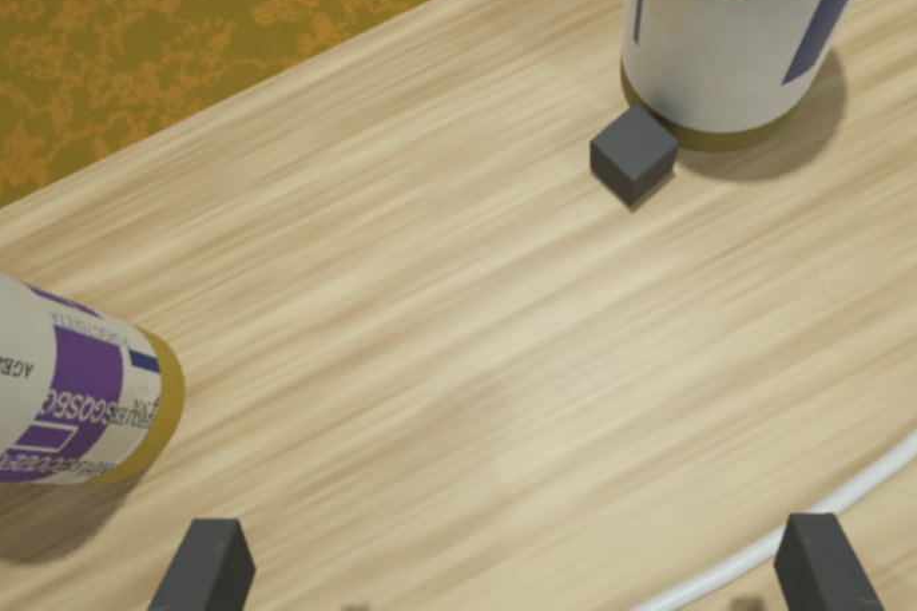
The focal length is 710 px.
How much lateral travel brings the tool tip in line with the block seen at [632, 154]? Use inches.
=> 1.6 inches right to line up with the block seen at [632, 154].
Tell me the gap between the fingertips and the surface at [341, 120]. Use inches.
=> Around 7.6 inches to the surface at [341, 120].
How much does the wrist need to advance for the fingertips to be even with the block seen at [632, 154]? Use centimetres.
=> Roughly 13.7 centimetres.
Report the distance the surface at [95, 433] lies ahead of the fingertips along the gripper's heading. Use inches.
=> Roughly 2.6 inches ahead of the tips.
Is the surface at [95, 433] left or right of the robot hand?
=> Left!
